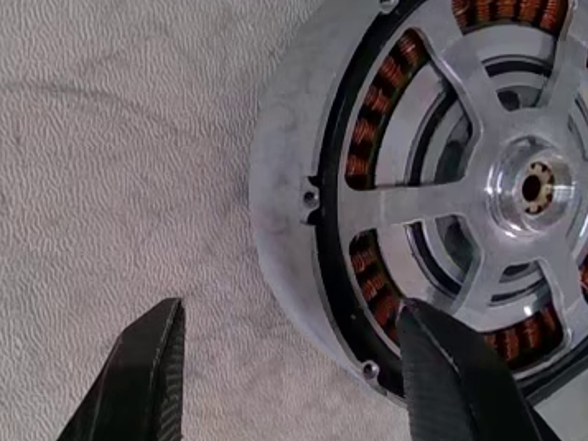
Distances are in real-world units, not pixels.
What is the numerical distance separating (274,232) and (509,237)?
0.05 meters

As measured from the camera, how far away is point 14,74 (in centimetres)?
11.4

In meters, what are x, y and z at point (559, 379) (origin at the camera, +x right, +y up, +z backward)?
(0.061, -0.037, -0.156)

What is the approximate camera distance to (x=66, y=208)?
0.401 feet

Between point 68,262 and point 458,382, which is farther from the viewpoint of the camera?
point 68,262

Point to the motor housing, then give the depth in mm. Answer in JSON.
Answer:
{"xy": [282, 185], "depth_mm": 125}

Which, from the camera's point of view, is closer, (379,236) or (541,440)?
(541,440)

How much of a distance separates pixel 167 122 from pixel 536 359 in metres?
0.09

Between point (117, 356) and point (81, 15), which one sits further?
point (81, 15)

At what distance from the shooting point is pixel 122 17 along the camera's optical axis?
4.72 inches

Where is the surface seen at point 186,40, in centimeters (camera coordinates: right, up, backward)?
(-2.1, 3.6, -12.6)

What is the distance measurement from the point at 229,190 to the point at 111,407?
2.81 inches

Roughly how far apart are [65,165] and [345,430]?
0.09m

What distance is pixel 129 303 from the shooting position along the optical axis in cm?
13.1

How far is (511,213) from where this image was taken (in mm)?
130

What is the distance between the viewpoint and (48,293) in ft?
0.40

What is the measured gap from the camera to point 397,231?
0.12 meters

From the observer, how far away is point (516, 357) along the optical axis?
13.9cm
